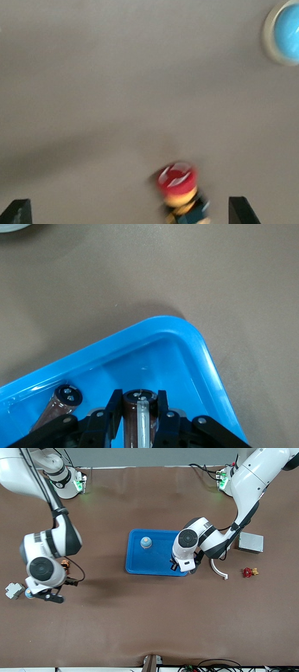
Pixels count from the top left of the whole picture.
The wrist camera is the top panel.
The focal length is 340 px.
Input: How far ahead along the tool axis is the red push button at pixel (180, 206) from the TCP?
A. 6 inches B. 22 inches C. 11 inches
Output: A.
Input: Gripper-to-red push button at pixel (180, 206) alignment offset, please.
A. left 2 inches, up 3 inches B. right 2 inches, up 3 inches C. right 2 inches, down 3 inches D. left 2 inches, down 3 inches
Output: C.
